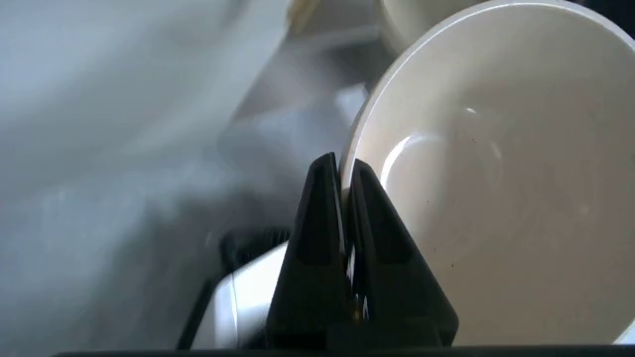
[INFO] range to the point at (28, 222): 52.8 centimeters.
[INFO] Euclidean distance the point at (63, 133) to the point at (28, 222): 16.0 centimeters.
[INFO] camera-to-point at (178, 307) distance: 63.3 centimeters.
[INFO] distance to the point at (218, 116) minus distance to the point at (63, 133): 13.9 centimeters.
[INFO] camera proximity the point at (38, 291) vs the point at (304, 103): The point at (38, 291).
[INFO] camera depth of the point at (53, 238): 54.3 centimeters.
